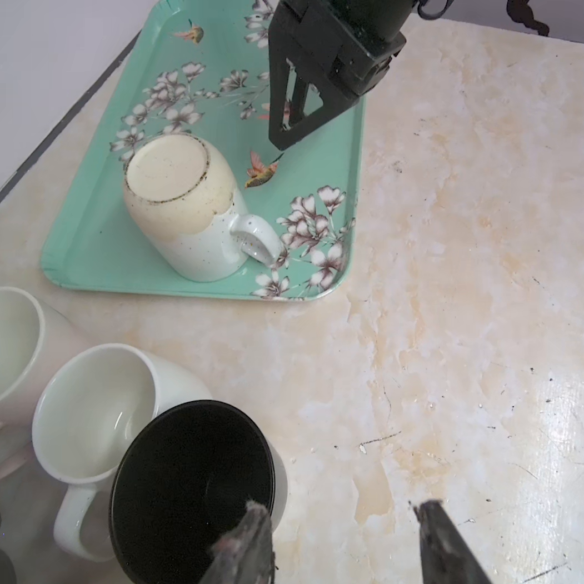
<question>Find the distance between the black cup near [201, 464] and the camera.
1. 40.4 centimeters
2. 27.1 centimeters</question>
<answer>2</answer>
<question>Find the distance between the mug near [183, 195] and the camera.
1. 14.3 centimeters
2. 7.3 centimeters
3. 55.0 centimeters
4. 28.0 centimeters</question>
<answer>4</answer>
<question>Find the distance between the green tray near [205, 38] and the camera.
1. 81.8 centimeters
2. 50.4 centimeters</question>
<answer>2</answer>
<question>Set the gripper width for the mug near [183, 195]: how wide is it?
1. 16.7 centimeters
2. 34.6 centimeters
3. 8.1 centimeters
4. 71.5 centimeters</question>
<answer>3</answer>
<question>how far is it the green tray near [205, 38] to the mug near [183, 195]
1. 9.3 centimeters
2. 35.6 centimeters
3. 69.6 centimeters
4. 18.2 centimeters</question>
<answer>2</answer>
